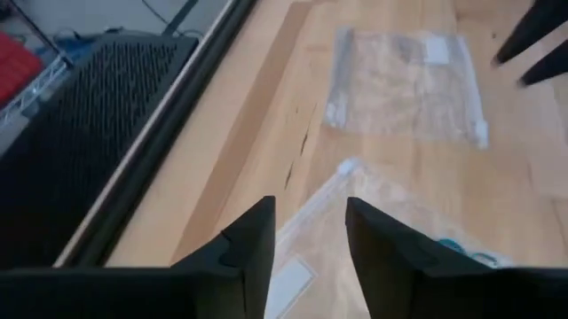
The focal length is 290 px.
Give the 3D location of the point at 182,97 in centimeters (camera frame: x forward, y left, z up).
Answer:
(30.5, 11.0, 6.8)

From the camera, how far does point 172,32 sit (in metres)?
1.604

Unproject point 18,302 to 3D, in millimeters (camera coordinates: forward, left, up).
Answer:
(35, 33, -17)

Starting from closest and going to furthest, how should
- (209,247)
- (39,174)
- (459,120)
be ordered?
(209,247), (459,120), (39,174)

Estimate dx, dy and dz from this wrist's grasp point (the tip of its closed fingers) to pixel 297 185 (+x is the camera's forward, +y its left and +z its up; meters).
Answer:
(0.146, 0.000, -0.002)

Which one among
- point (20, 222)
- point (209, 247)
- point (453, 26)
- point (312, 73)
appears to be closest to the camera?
point (209, 247)

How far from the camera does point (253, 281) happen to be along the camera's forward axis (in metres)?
0.066

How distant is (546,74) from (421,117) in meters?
0.096

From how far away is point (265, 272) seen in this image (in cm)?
8.5

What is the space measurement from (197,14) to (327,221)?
1.803 m

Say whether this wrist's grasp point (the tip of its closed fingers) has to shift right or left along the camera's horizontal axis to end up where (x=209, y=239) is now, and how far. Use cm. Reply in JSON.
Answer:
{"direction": "left", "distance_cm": 7.4}

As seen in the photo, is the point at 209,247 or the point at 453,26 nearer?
the point at 209,247

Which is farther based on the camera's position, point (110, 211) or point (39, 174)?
point (39, 174)

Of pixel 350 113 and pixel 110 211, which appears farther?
pixel 350 113

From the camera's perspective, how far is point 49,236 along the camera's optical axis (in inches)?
15.94

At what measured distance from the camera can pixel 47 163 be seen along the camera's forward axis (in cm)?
47.8

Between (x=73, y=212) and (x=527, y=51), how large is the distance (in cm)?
62.6

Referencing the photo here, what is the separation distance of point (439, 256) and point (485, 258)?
193 mm

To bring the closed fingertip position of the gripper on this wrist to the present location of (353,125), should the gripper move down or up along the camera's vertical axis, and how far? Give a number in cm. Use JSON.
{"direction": "up", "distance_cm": 5.6}

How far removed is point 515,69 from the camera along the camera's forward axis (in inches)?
12.05

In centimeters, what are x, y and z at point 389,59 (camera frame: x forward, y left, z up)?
(32.9, -11.8, 11.8)

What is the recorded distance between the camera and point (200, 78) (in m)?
0.322

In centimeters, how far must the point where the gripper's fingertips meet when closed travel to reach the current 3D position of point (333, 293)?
12.5

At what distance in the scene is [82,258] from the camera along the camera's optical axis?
21.9 centimetres

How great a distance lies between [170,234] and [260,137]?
120 mm

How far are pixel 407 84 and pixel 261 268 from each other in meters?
0.291

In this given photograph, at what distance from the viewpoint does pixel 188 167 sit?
0.275 meters
